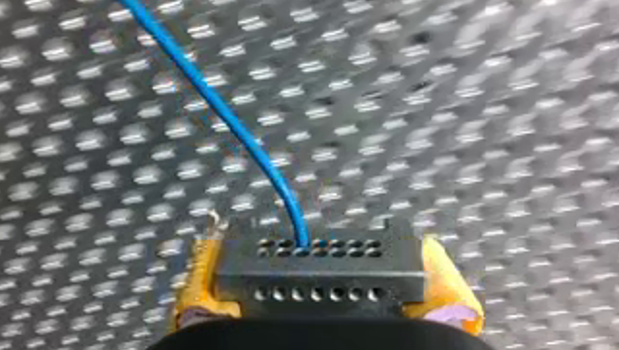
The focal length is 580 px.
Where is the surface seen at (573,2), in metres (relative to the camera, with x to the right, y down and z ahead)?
(0.096, -0.063, 0.214)

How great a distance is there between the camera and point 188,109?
243mm

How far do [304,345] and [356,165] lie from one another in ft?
0.58

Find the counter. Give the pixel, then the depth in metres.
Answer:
(525,124), 0.238 metres

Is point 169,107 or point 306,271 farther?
point 169,107

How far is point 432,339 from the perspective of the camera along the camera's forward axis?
0.08 meters

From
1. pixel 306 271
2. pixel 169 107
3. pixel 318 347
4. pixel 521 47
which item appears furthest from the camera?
pixel 169 107

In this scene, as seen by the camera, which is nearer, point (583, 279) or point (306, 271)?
point (306, 271)

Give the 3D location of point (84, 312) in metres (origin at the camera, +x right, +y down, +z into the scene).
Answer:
(-0.117, 0.071, 0.303)

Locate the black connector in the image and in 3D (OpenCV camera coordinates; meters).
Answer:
(320, 273), at (0.002, 0.019, 0.109)

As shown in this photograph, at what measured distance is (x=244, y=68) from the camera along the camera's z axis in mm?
233

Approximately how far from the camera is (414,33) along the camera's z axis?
222 millimetres

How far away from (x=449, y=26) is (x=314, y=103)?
6.0 centimetres

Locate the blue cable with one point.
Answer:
(202,84)

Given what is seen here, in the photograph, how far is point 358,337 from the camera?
0.08 meters

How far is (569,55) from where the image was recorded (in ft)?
0.73

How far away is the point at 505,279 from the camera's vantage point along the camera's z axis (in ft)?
0.91

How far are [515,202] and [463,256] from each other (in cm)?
3.6

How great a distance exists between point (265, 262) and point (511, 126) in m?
0.16

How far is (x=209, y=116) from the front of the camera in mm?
244
